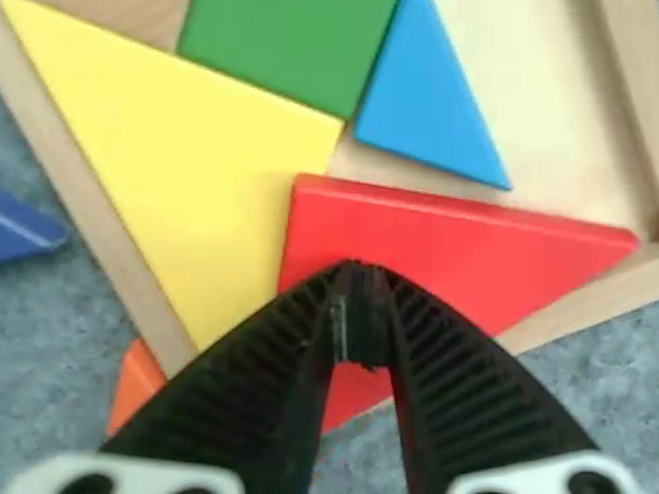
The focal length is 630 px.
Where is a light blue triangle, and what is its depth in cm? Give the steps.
Location: (430, 98)
Endpoints: (355, 123), (465, 76)
Apparent size = sqrt((465 - 355)^2 + (123 - 76)^2) = 120 px
Real size: about 2.2 cm
Distance = focal length * real size / apparent size = 630 * 2.2 / 120 = 11.6 cm
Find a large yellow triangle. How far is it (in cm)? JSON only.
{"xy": [167, 162], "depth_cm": 11.8}
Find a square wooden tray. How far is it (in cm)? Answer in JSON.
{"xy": [638, 35], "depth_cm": 11.2}
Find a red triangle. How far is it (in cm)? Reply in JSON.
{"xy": [499, 245], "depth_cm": 12.1}
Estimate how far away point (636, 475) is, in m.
0.15
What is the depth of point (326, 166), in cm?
12.0
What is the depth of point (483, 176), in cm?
11.9
